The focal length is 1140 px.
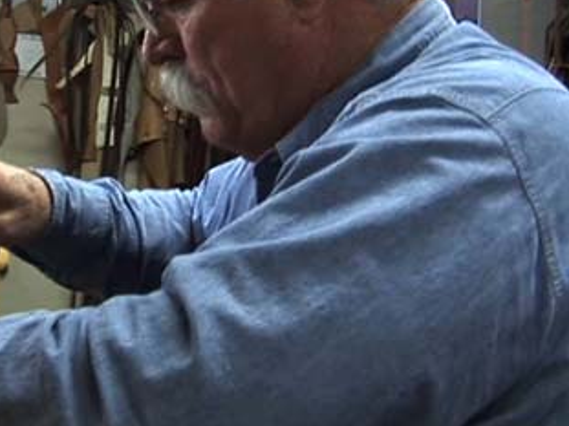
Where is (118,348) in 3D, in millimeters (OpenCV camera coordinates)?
(-120, 98, 810)

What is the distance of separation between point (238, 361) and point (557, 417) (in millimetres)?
280

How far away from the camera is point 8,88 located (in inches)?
185

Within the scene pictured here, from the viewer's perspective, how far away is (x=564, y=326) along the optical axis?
88 centimetres

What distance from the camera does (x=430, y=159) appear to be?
0.85 meters

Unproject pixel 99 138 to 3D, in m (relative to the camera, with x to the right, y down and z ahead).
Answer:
(-0.77, -0.31, 4.67)

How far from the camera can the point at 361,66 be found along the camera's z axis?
110 centimetres

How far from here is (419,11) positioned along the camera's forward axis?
3.59ft

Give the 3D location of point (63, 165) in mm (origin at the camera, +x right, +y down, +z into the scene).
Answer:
(-931, -202, 4719)

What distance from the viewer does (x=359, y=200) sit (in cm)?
84

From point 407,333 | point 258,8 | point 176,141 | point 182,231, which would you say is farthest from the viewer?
point 176,141

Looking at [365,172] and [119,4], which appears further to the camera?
[119,4]

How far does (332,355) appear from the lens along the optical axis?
2.55ft

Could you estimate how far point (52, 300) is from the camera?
476cm

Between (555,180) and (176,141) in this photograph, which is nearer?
(555,180)

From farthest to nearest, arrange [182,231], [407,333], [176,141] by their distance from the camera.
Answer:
1. [176,141]
2. [182,231]
3. [407,333]

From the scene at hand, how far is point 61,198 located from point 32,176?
48mm

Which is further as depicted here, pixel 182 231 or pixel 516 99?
pixel 182 231

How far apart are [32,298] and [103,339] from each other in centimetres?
405

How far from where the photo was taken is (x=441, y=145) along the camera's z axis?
857 mm

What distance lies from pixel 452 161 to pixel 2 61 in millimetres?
4041

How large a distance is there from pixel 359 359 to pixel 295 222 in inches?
4.6

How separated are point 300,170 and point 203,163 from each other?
373 cm
